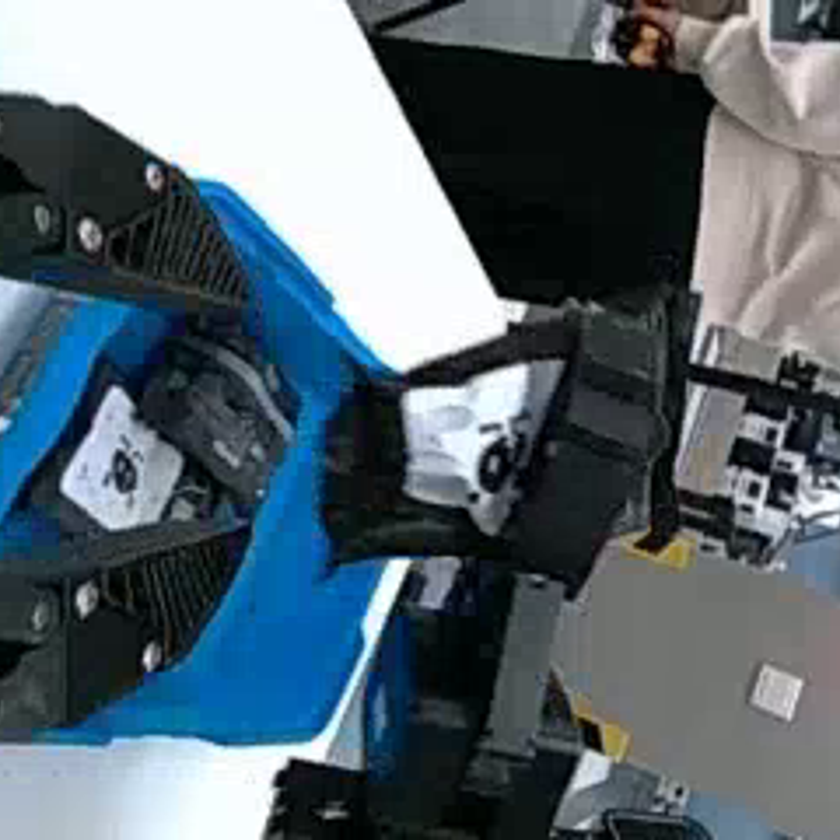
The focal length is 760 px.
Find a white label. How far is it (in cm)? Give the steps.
Location: (124, 470)
Opposite edges: (99, 520), (148, 427)
Size in pixels = sqrt((148 - 99)**2 + (520 - 427)**2) = 105 px
Actual size ~ 5.1 cm
Distance = focal length * actual size / size in pixels = 760 * 5.1 / 105 = 36.9 cm
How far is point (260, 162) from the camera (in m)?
0.437
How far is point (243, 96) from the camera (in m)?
0.412
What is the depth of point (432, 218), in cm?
61.9
